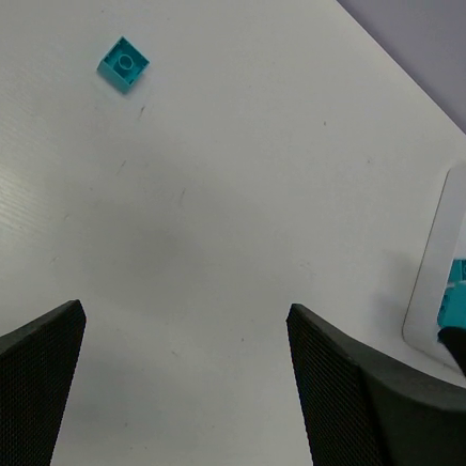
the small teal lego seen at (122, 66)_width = 32 mm.
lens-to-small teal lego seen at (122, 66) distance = 358 mm.
